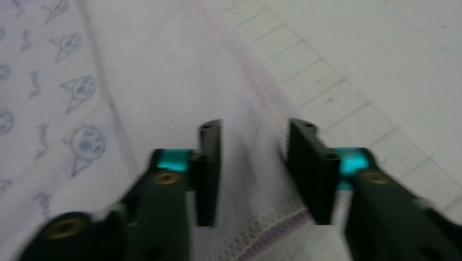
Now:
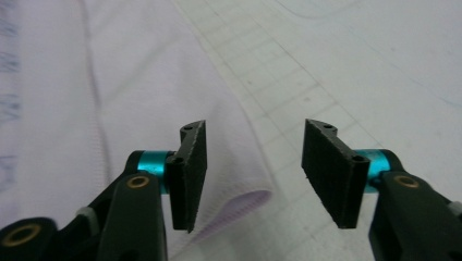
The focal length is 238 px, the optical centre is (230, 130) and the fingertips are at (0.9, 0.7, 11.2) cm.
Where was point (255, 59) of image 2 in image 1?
[264, 52]
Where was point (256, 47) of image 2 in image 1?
[265, 37]
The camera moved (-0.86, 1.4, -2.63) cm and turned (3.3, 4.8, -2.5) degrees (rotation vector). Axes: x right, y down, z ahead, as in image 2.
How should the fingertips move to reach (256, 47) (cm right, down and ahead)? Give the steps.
Match in image 1: (265, 37)
Lens distortion: small
With the camera's turn undone = (265, 37) rotated by (-3.3, -4.8, 2.5) degrees = (248, 54)
Disparity in x = 248 - 256 = -8 px, too small to triangulate
Depth: about 19.5 cm
Right of the camera = (x - centre x) * depth / focal length = (256 - 230) * 19.5 / 238 = 2.1 cm
Down from the camera = (y - centre y) * depth / focal length = (47 - 130) * 19.5 / 238 = -6.8 cm
Offset = (right, down, depth) - fingertips = (2.1, -6.8, 19.5) - (0.9, 0.7, 11.2) = (1.2, -7.5, 8.3) cm
Would closing now pinch that exact spot? no
